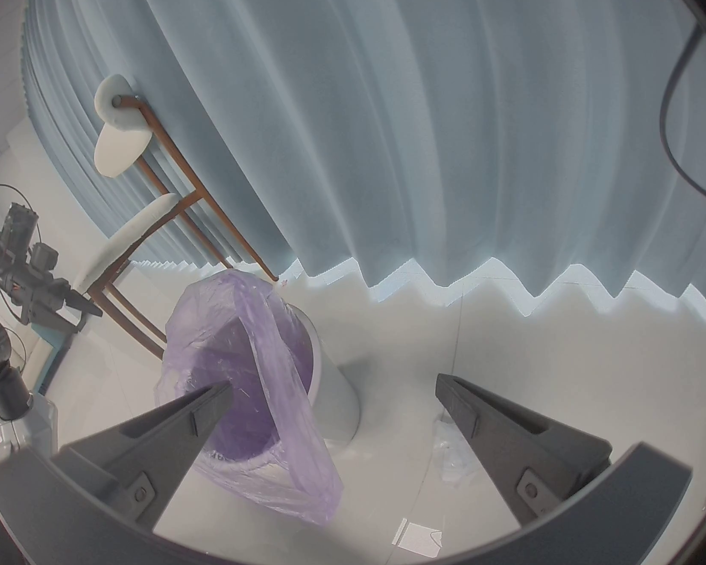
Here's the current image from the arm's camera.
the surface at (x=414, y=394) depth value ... 0.39 m.
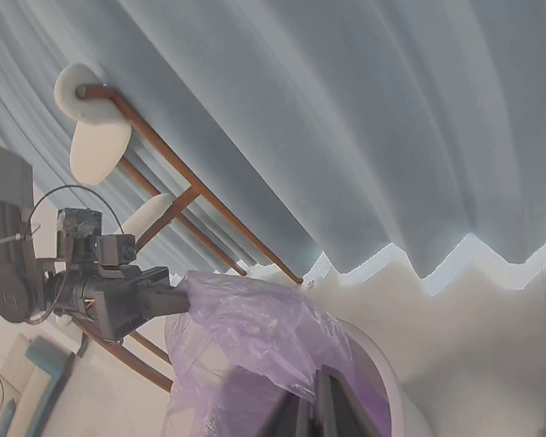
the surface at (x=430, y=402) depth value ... 0.26 m.
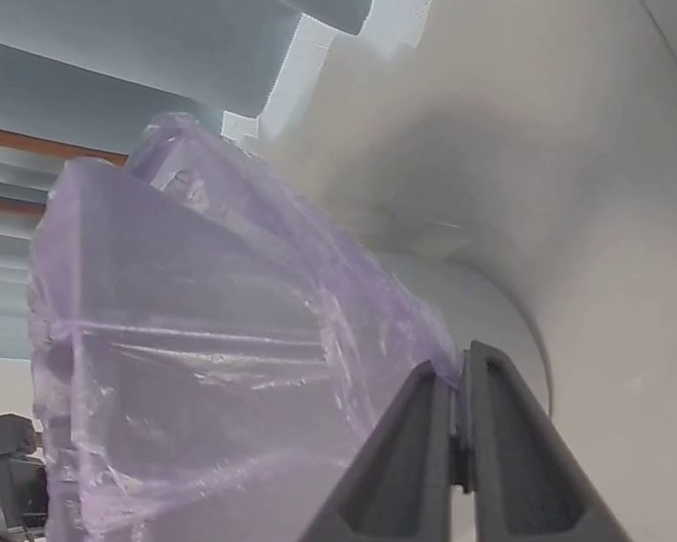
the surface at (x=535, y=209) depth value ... 0.27 m.
